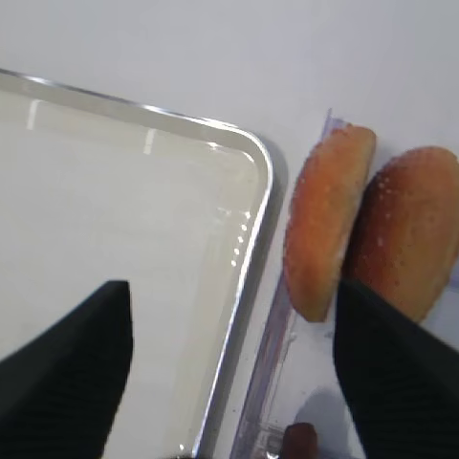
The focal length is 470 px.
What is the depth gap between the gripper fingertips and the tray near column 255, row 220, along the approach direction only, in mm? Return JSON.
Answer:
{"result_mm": 161}
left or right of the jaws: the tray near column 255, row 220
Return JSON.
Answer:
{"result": "right"}
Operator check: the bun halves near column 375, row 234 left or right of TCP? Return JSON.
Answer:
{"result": "right"}
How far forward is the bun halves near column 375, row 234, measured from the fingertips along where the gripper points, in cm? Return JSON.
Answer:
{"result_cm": 7.6}
